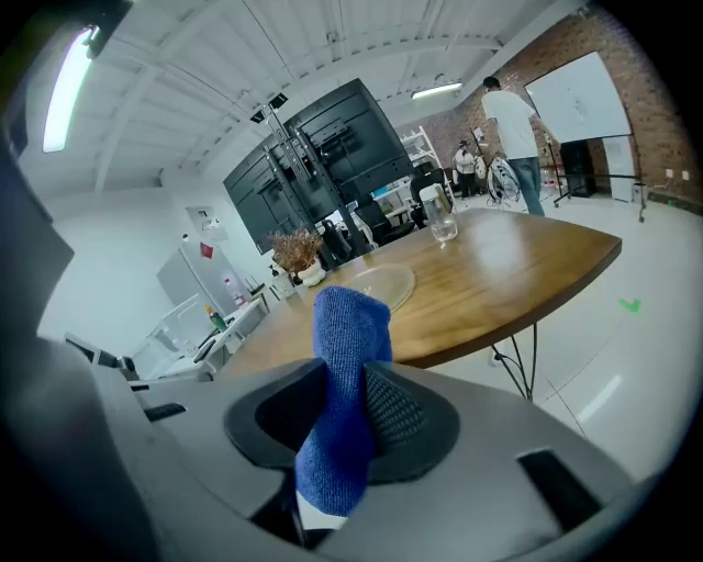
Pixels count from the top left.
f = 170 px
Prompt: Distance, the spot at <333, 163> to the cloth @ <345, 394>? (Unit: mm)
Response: 1053 mm.

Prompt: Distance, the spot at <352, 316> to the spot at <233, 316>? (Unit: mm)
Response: 1093 mm.

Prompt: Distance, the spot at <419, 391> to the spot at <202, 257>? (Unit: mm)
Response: 1919 mm.

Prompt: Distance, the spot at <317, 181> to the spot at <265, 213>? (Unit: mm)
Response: 453 mm.

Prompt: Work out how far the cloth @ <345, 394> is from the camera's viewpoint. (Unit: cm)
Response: 9.3 cm.

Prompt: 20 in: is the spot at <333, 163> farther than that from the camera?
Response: Yes.

